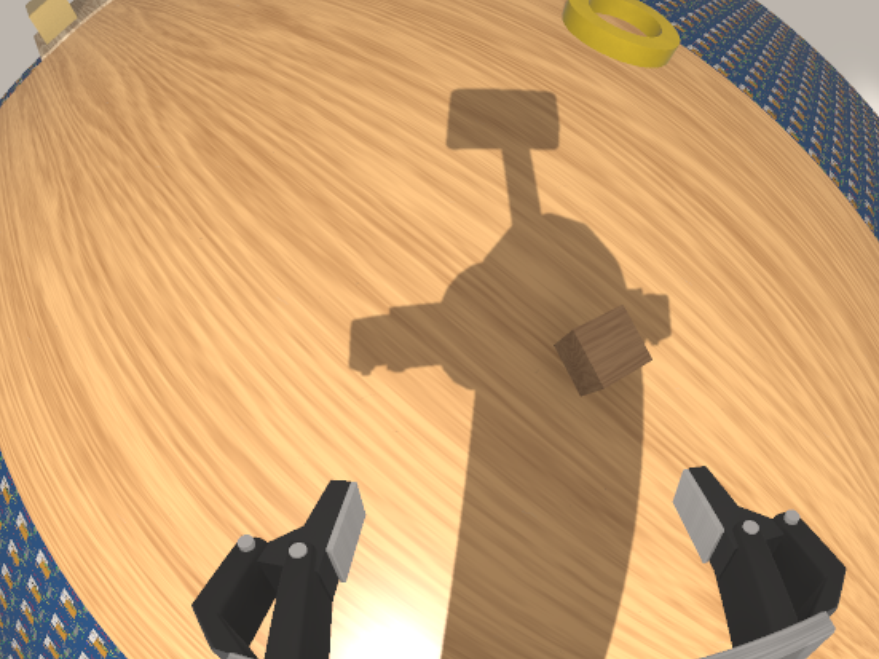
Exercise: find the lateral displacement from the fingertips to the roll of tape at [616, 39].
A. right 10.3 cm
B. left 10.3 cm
A.
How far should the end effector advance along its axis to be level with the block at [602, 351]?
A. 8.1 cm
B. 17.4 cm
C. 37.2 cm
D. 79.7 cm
A.
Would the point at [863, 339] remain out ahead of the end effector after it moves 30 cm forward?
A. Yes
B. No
B.
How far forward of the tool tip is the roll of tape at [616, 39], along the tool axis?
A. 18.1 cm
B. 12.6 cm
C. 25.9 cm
C.
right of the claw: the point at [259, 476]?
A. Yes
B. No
B.
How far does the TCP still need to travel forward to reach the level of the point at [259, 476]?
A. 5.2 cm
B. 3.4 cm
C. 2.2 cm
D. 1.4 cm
A.
